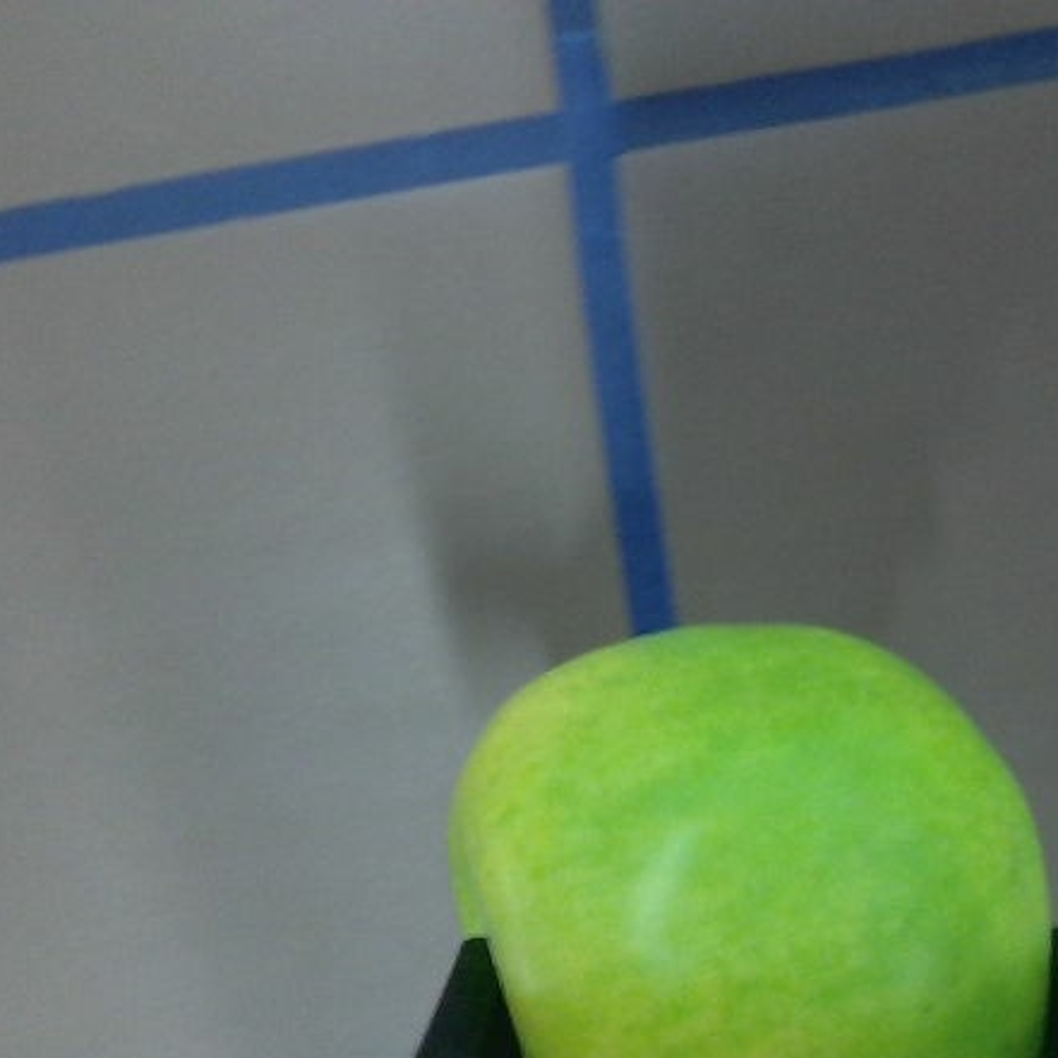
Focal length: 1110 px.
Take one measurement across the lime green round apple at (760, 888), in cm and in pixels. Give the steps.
Real span ≈ 8.9 cm
Edges: (454, 888), (1047, 888)
Span in pixels = 1047 - 454 = 593 px
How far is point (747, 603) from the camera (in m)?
0.24
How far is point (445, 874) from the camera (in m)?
0.24
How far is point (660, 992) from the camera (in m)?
0.14
